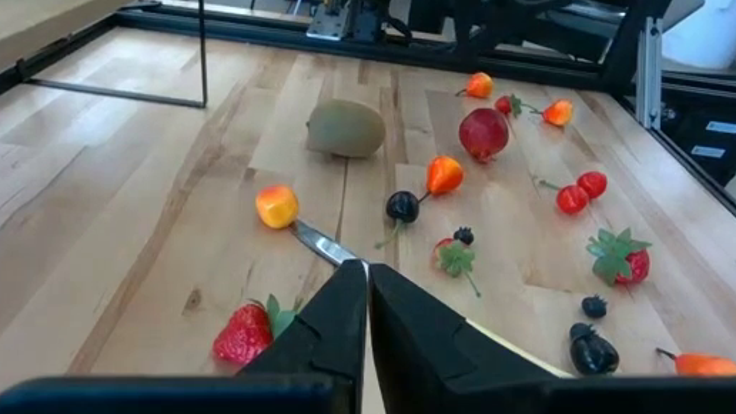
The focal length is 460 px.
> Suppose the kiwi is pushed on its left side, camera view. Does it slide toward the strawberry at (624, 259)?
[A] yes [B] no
[A]
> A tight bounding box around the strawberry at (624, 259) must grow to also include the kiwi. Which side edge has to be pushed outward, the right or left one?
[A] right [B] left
[B]
